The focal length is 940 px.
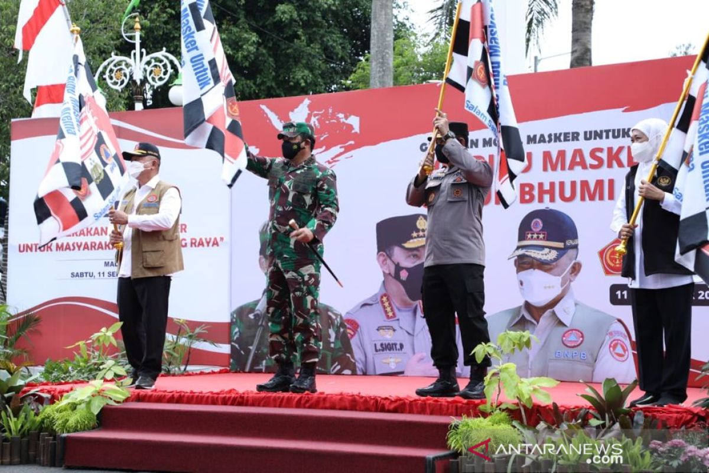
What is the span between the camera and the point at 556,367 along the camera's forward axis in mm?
6816

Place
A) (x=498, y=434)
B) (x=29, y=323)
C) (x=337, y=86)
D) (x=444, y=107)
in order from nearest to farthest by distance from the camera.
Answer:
(x=498, y=434)
(x=444, y=107)
(x=29, y=323)
(x=337, y=86)

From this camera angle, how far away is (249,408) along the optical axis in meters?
5.53

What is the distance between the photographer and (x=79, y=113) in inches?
279

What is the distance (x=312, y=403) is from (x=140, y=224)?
1.62 m

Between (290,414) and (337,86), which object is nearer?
(290,414)

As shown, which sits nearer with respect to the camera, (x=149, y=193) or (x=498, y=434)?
(x=498, y=434)

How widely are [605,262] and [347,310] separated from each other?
2.12 metres

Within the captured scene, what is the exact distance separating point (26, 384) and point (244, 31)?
1551 centimetres

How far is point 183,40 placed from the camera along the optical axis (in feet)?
20.5

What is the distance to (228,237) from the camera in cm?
818

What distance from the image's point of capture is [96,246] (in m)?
8.88

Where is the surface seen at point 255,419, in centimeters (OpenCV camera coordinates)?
(-57, 105, 541)

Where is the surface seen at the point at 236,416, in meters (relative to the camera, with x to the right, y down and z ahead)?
(-0.69, 1.05, 5.48)

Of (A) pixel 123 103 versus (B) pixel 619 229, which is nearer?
(B) pixel 619 229

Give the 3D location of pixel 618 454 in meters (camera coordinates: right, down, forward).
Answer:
(1.17, 0.96, 4.15)

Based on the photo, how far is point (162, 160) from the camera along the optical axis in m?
8.57

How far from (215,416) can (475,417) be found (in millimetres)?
1577

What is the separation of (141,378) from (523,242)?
293cm

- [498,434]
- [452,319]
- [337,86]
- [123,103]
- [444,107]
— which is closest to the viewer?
[498,434]

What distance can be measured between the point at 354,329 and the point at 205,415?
7.38 feet

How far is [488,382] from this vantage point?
191 inches

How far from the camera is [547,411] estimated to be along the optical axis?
190 inches
